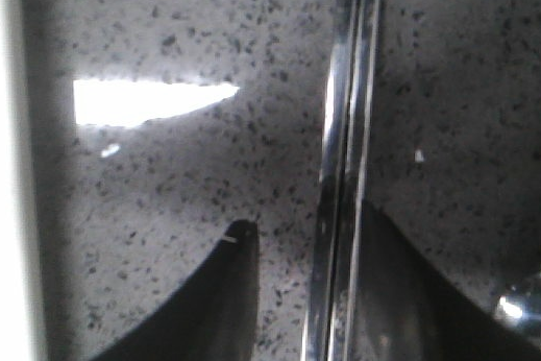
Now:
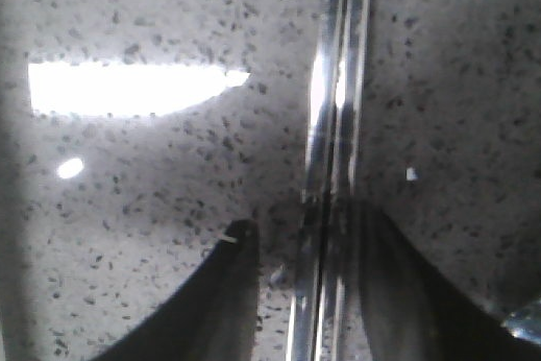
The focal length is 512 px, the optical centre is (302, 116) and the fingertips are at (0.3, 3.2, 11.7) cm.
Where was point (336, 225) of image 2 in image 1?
[350, 203]
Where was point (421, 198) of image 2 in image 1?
[428, 179]
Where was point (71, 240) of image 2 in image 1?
[108, 217]
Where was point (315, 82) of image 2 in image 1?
[331, 71]
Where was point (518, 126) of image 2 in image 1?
[517, 111]
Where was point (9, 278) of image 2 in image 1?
[51, 253]
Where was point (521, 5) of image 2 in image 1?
[517, 0]
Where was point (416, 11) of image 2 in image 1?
[422, 6]
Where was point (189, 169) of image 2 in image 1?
[217, 151]
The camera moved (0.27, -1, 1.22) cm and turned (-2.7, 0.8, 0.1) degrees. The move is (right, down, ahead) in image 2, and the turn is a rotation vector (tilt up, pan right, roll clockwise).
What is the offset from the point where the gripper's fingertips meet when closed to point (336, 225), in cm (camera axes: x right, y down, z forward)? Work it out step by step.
Same point in image 1: (350, 203)
Lens distortion: small
Without the rotation = (350, 203) rotated by (2.7, -0.8, -0.1) degrees = (343, 178)
Disparity in y = 178 - 225 = -47 px
Pixels from centre = 178 - 116 = 62 px
Depth = (focal length * move down - pixels from centre * move ahead) / disparity = (512 * (-1) - 62 * 1.22) / (-47) = (-512 - 75.64) / (-47) = -587.64 / (-47) = 12.5 cm
Right of the camera = (x - centre x) * depth / focal length = (336 - 302) * 12.5 / 512 = 0.8 cm
Down from the camera = (y - centre y) * depth / focal length = (225 - 116) * 12.5 / 512 = 2.7 cm
Offset = (right, down, depth) - fingertips = (0.8, 2.7, 12.5) - (0.3, 3.2, 11.7) = (0.5, -0.5, 0.8) cm
Would closing now pinch that exact spot? maybe
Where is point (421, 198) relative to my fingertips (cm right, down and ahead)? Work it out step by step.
Same point in image 1: (428, 179)
Lens distortion: small
Without the rotation = (428, 179) rotated by (2.7, -0.8, -0.1) degrees = (420, 154)
Disparity in y = 154 - 198 = -44 px
Pixels from centre = 154 - 116 = 38 px
Depth = (focal length * move down - pixels from centre * move ahead) / disparity = (512 * (-1) - 38 * 1.22) / (-44) = (-512 - 46.36) / (-44) = -558.36 / (-44) = 12.7 cm
Right of the camera = (x - centre x) * depth / focal length = (421 - 302) * 12.7 / 512 = 3.0 cm
Down from the camera = (y - centre y) * depth / focal length = (198 - 116) * 12.7 / 512 = 2.0 cm
Offset = (right, down, depth) - fingertips = (3.0, 2.0, 12.7) - (0.3, 3.2, 11.7) = (2.7, -1.2, 1.0) cm
Would closing now pinch that exact spot? maybe
